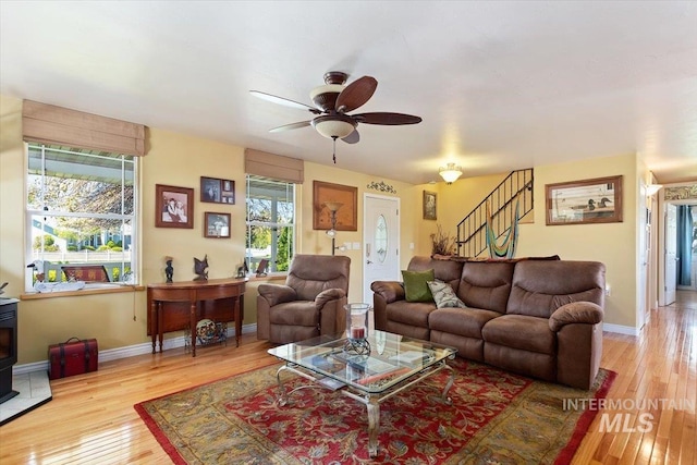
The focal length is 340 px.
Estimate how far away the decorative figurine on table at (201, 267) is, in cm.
396.5
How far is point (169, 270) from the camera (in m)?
3.709
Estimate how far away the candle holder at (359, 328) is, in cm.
251.0
